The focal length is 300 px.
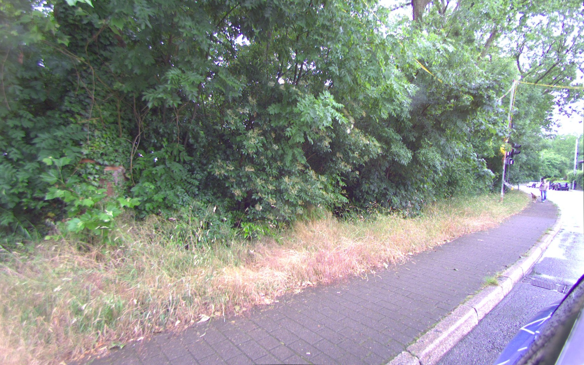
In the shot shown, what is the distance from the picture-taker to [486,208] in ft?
31.8

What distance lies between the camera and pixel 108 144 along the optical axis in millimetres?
4025

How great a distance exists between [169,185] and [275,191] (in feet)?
5.39

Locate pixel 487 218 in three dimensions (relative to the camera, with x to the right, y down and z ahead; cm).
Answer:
(631, 120, 957)

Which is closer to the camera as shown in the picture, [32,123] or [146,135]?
[32,123]

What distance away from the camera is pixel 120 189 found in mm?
4114

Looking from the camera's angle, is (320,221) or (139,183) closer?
(139,183)

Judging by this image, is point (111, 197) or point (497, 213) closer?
point (111, 197)

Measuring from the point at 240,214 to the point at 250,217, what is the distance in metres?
0.19

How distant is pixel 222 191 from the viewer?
17.3 feet

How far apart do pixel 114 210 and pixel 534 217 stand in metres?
13.7

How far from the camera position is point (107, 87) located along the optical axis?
4000 millimetres

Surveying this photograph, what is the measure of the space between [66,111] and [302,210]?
3631 millimetres

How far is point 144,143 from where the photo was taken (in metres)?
4.32

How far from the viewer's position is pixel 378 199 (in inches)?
337

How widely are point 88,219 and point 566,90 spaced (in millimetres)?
34029

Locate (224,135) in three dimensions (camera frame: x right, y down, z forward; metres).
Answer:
(-1.02, -0.66, 4.81)

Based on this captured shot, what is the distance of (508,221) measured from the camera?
960cm

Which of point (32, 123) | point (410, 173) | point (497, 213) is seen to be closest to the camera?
point (32, 123)

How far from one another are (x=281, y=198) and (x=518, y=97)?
16060 mm

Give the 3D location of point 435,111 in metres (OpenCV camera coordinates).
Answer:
(4.19, -1.84, 8.57)

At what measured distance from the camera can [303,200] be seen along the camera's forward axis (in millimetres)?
5385

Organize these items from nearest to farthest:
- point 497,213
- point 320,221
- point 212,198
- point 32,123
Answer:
point 32,123
point 212,198
point 320,221
point 497,213
